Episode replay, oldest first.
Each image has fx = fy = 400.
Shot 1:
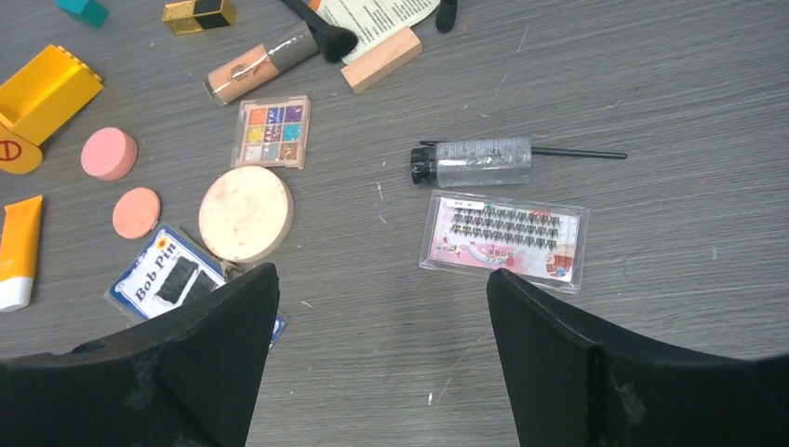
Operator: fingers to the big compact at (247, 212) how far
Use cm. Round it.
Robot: 24 cm.
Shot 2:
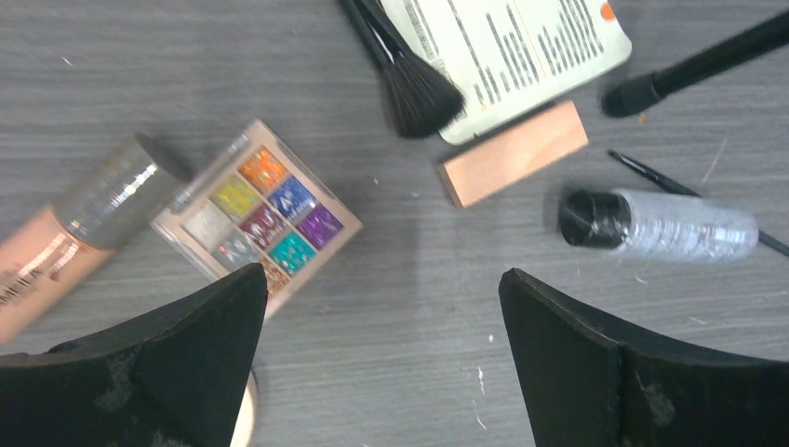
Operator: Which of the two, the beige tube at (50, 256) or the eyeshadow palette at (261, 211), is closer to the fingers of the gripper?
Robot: The eyeshadow palette.
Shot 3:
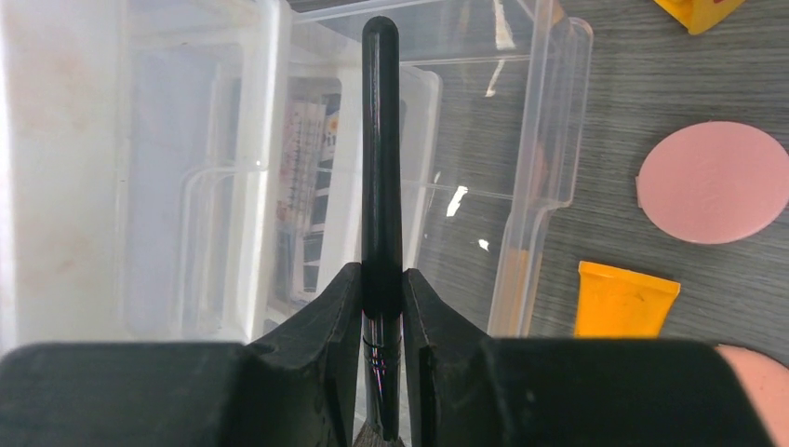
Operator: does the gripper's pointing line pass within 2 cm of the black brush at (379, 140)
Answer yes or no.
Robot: No.
